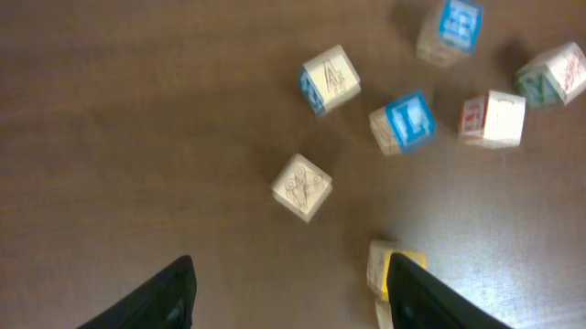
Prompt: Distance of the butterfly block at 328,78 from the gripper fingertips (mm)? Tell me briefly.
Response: It measures 147 mm.

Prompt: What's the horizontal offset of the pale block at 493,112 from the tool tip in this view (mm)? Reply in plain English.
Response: 148 mm right to line up with the pale block at 493,112.

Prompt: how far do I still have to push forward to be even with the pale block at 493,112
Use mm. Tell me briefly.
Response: About 144 mm, forward only.

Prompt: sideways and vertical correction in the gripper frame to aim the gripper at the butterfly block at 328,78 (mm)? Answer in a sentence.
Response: It's 24 mm right and 36 mm up in the gripper's frame.

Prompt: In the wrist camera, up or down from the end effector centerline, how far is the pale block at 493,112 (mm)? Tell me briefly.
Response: 11 mm up relative to the gripper axis.

